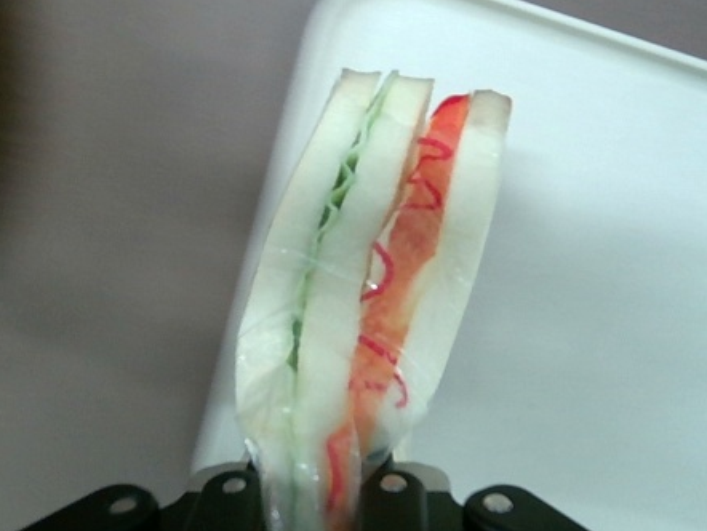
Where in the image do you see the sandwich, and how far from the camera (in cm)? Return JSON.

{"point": [371, 309], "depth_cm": 13.2}

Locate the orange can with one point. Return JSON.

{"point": null}

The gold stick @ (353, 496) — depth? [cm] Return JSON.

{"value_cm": null}

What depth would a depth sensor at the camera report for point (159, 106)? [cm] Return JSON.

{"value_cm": 26.3}

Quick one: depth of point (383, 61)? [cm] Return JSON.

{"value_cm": 24.6}

